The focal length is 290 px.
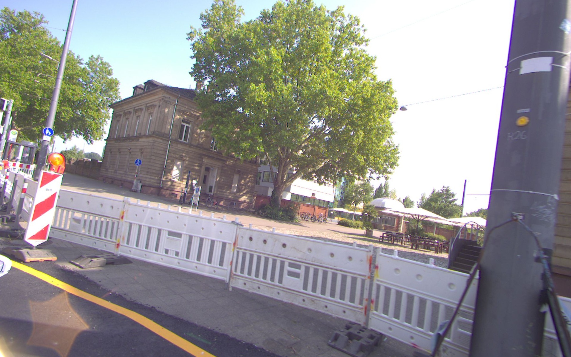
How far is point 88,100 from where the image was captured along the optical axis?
1445 inches

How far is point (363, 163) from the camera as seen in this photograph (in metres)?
26.2

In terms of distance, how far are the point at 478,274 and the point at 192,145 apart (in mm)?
26926

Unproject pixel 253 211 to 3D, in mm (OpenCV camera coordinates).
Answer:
(-3318, 2409, 29001)

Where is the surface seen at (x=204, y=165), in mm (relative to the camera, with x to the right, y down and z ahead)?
(-8743, -2132, 31142)

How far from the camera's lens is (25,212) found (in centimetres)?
695

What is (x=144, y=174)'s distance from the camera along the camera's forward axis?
90.9ft

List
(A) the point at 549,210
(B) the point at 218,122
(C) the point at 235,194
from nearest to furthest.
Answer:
(A) the point at 549,210, (B) the point at 218,122, (C) the point at 235,194

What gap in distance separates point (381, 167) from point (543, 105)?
81.1 feet

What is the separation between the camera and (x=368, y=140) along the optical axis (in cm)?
3053

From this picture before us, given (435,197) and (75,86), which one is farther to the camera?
(435,197)

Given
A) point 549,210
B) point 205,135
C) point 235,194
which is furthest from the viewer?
point 235,194

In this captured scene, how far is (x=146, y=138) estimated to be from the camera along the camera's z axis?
94.1 feet

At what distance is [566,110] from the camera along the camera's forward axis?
2.29 metres

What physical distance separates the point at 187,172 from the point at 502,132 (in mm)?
29909

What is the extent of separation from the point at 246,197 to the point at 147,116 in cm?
1359

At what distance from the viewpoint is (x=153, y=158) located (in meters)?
27.4

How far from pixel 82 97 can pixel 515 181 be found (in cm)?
4557

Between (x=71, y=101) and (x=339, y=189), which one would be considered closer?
(x=71, y=101)

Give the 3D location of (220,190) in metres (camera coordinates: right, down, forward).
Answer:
(-7.41, 0.40, 32.92)

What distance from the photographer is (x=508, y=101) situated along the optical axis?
2525mm

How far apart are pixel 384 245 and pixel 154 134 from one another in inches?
876

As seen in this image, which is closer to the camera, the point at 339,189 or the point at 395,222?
the point at 395,222
